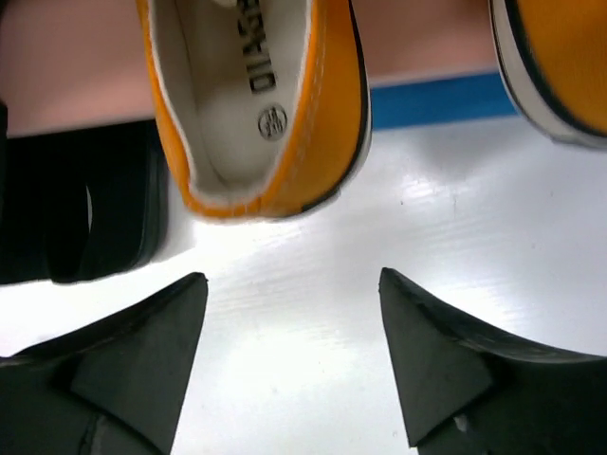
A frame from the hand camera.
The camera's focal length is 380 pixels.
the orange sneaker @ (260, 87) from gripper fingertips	74 mm
